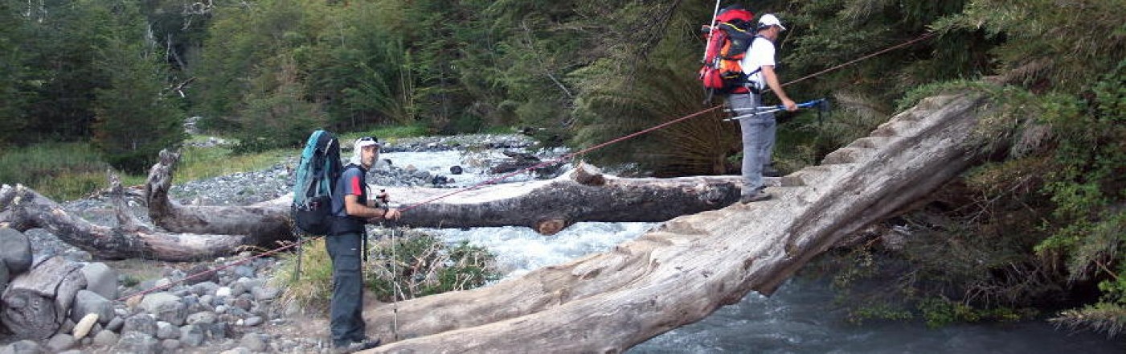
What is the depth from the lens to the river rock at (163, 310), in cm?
725.4
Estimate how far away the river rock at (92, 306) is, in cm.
706.2
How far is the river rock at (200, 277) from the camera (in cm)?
865.6
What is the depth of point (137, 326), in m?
6.922
